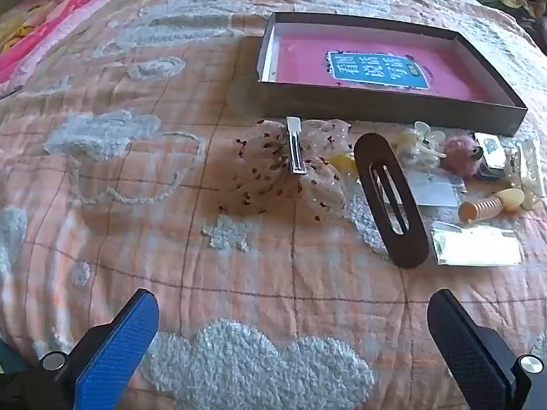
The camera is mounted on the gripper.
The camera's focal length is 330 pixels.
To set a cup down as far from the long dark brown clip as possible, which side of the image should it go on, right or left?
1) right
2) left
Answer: 2) left
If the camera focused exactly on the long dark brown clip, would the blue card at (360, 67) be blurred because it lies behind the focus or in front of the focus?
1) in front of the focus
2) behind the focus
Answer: 2) behind the focus
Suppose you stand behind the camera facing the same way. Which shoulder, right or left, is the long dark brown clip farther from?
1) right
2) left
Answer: 2) left
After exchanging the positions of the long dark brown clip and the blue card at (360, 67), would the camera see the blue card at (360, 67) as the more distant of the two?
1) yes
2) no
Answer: 2) no
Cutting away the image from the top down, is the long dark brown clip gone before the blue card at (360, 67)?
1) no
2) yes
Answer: 1) no
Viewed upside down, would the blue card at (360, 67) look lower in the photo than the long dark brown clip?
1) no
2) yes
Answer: 2) yes
